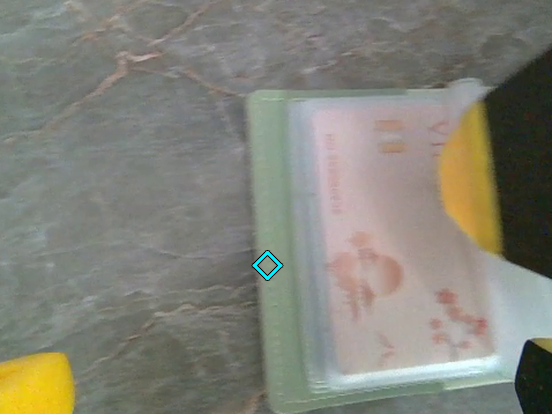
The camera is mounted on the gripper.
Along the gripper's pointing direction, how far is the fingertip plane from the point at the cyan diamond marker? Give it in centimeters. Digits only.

5.7

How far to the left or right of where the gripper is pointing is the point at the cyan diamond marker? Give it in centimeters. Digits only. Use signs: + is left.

0.9

